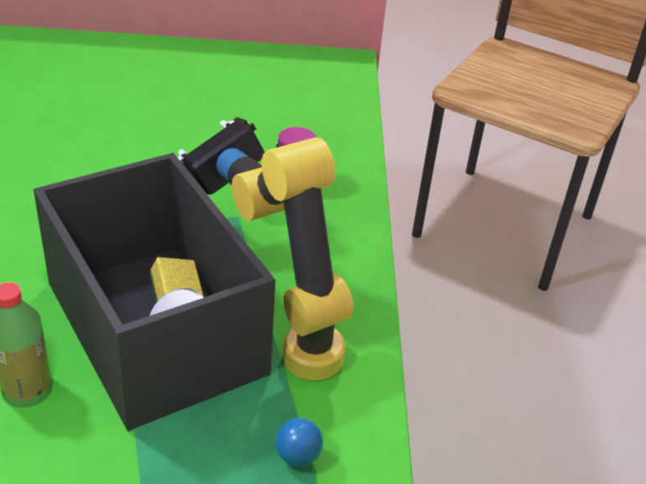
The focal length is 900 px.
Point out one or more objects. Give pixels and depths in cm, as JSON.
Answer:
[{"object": "ball", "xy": [299, 442], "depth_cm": 104.3}, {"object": "bottle", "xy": [18, 349], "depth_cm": 105.5}]

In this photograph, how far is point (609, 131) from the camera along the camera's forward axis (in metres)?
2.17

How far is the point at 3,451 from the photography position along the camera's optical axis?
3.502 ft

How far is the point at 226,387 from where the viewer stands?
1.15m

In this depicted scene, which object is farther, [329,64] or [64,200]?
[329,64]

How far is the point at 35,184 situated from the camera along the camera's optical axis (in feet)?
4.83

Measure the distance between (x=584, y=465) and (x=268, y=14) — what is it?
118.6cm

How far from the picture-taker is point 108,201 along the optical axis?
124.6cm

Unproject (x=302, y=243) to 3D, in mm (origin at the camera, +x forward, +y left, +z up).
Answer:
(1098, 25, -2)

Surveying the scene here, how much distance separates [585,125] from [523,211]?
1.718 ft

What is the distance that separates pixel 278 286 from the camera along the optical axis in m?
1.32

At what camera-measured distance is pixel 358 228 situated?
144.5cm

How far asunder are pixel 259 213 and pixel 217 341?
0.572ft

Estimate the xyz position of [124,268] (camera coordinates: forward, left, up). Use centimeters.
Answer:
(132.1, 29.2, -4.0)

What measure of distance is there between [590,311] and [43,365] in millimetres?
1626

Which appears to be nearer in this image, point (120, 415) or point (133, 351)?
point (133, 351)

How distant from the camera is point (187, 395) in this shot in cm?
112.0
